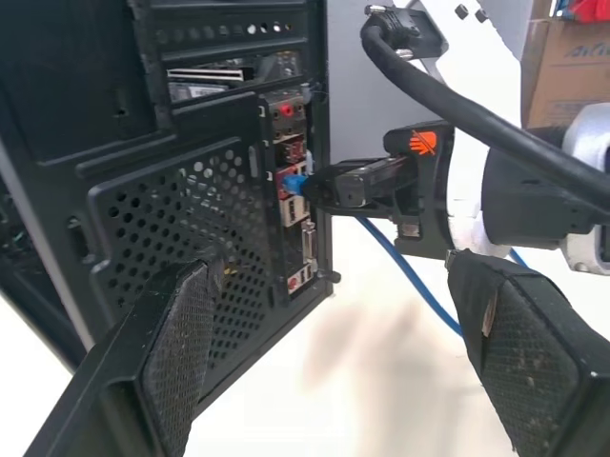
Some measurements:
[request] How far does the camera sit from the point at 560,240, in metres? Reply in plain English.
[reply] Estimated at 0.134m.
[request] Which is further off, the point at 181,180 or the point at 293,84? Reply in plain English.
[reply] The point at 293,84, it's more distant.
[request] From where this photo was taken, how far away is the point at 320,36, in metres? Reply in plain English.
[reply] Somewhere near 0.239m.
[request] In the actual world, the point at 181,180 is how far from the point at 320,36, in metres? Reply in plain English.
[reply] It's about 0.134m.
